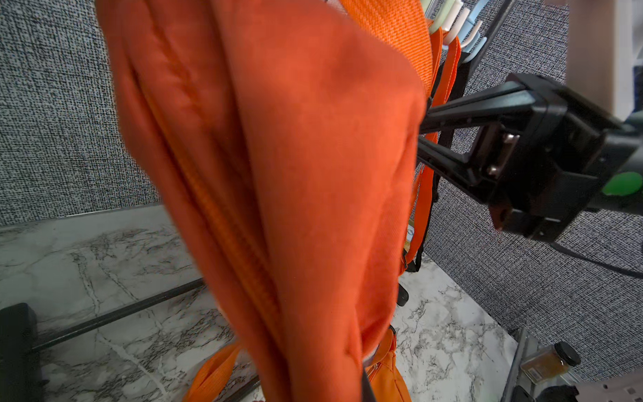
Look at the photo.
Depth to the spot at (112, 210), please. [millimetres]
About 473 mm.
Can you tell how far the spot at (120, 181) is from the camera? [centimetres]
About 48.8 cm.
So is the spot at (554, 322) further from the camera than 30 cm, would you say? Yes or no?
Yes.
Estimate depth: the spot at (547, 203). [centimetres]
About 11.7 cm.
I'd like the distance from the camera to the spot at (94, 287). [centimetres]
About 36.6 cm.
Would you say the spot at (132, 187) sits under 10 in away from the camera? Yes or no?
No.
